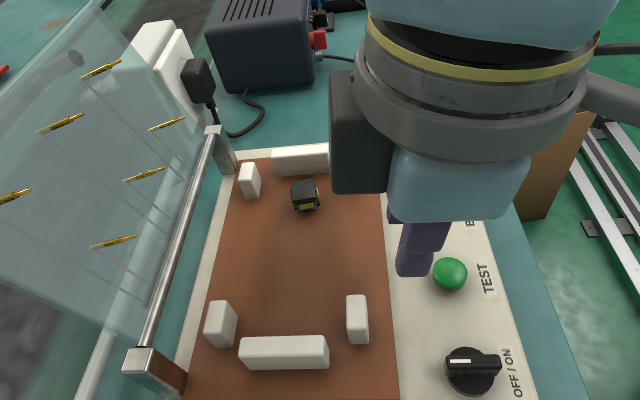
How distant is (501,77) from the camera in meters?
0.09

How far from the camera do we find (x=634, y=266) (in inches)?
40.28

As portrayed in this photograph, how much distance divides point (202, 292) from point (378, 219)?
14.3 cm

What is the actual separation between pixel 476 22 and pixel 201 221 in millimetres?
360

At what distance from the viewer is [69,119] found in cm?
18.4

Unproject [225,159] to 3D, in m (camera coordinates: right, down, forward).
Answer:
(-0.085, -0.036, 0.341)

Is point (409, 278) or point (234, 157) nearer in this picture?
point (409, 278)

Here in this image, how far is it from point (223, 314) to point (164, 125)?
0.13m

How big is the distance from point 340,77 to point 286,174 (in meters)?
0.21

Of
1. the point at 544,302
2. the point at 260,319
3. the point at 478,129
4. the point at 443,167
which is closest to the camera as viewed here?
the point at 478,129

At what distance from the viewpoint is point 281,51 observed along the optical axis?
1.595 ft

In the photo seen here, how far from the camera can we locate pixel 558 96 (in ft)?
0.32

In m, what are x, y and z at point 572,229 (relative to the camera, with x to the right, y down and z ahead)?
(0.775, 0.091, 1.166)

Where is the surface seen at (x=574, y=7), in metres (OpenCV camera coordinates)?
(0.049, -0.037, 0.073)

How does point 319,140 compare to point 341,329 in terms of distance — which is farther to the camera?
point 319,140

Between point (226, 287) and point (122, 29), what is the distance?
0.76m

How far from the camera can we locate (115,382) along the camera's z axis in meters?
0.30

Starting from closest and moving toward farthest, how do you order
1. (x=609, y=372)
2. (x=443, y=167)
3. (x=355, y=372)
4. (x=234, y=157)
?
(x=443, y=167) → (x=355, y=372) → (x=234, y=157) → (x=609, y=372)

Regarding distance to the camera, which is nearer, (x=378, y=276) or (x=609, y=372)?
(x=378, y=276)

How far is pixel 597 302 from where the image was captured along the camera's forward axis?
1.01m

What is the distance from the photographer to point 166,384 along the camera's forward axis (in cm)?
21.3

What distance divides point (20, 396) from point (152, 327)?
211 mm

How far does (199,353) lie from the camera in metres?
0.24
